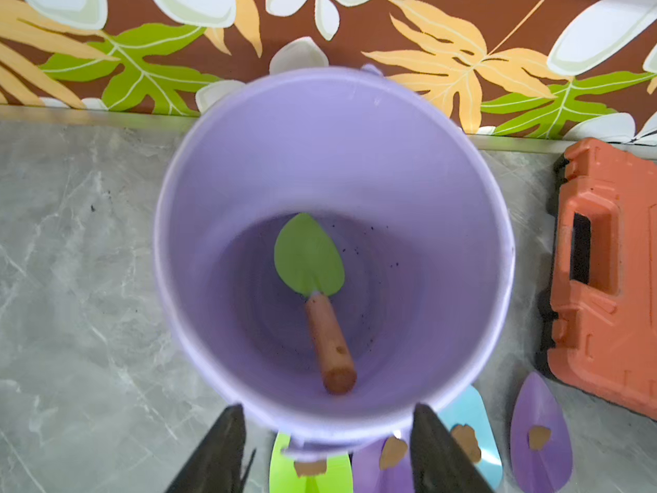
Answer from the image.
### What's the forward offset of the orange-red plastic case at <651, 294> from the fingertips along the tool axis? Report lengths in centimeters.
22.5

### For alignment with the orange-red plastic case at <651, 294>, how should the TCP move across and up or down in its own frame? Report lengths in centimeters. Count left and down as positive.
(-33.0, 12.6)

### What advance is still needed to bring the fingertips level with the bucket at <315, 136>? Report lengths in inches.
8.0

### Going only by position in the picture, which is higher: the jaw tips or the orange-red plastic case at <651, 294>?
the orange-red plastic case at <651, 294>

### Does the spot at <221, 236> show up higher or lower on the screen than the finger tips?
higher

